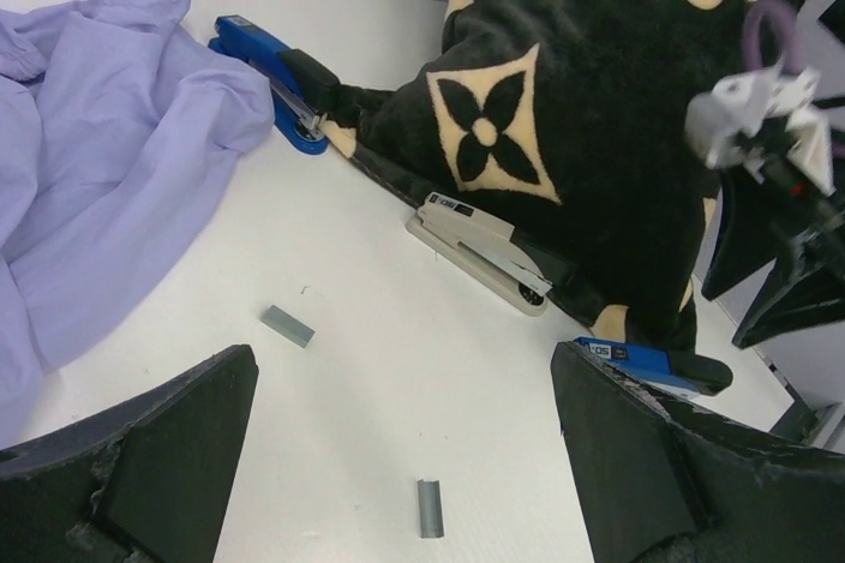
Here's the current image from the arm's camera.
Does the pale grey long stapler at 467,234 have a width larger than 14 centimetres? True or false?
False.

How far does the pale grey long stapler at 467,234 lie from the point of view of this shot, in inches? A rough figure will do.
The depth of the pale grey long stapler at 467,234 is 18 inches.

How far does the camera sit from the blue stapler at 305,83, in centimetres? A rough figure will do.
The blue stapler at 305,83 appears at a camera distance of 44 centimetres.

